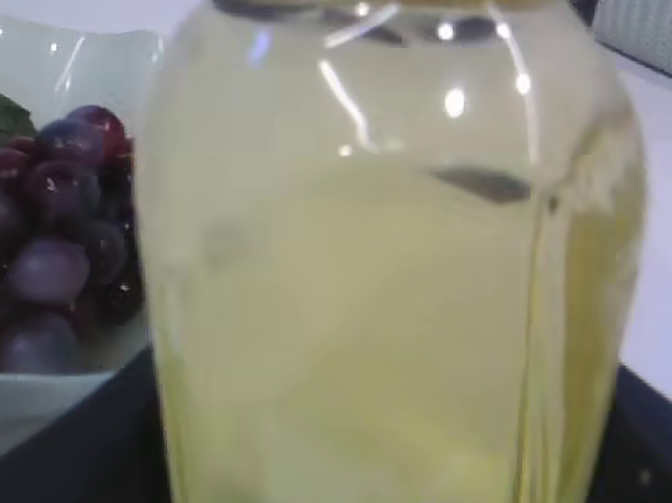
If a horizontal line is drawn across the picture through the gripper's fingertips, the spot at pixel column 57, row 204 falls above it.
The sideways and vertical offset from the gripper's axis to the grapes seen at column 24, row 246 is 87 mm left and 1 mm up.
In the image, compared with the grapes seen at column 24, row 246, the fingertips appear lower.
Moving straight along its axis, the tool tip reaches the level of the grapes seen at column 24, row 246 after 50 mm.
